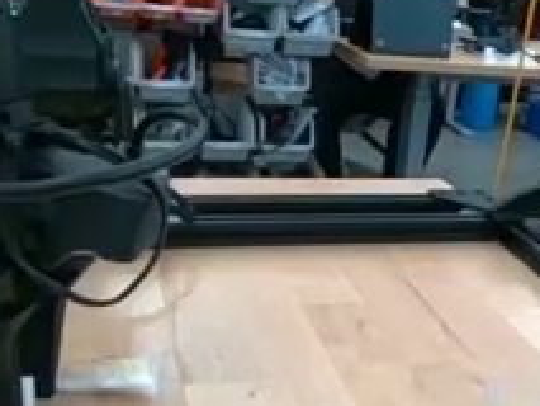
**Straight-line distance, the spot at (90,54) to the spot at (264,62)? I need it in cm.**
Approximately 161.8 centimeters.

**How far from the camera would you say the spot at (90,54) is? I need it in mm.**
Approximately 644 millimeters.

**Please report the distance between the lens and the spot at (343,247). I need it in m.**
Approximately 0.687 meters.

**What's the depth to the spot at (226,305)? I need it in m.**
Approximately 0.570 meters.

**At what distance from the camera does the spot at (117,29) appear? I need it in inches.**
Approximately 87.2 inches.

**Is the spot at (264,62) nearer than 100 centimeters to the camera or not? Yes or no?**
No.

